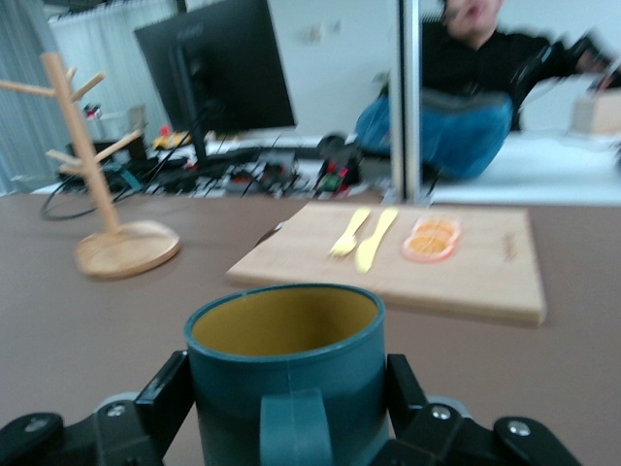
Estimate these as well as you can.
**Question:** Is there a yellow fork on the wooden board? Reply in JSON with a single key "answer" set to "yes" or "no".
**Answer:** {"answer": "yes"}

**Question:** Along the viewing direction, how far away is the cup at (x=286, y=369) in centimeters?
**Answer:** 11.1 cm

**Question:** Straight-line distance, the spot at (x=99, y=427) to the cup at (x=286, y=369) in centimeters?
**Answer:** 5.4 cm

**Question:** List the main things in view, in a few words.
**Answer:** Mug, gripper, wooden board, fork, knife, orange slice, peg stand, monitor, person

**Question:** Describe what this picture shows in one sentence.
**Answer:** A robot gripper is at a blue mug with a yellow inside on a brown table, with a wooden board holding a yellow fork and knife and an orange slice behind it, a wooden peg stand to the left, and a monitor and a person in the background.

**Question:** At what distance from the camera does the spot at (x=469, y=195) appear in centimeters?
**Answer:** 65.0 cm

